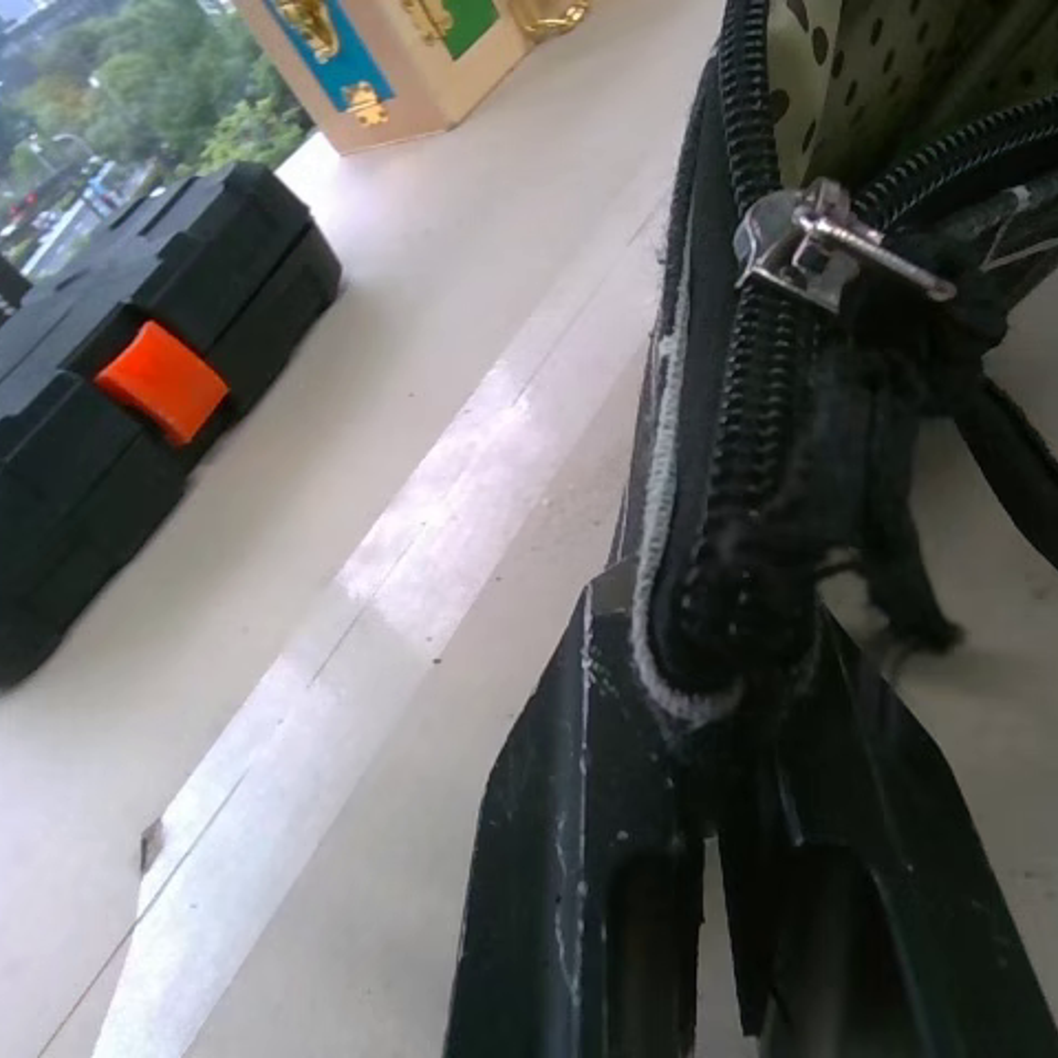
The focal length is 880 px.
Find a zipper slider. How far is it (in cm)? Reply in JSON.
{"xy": [801, 241], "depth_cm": 6.9}
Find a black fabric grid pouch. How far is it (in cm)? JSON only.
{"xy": [845, 298], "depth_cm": 7.0}
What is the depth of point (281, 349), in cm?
32.5
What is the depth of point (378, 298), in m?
0.337
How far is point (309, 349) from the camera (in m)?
0.336
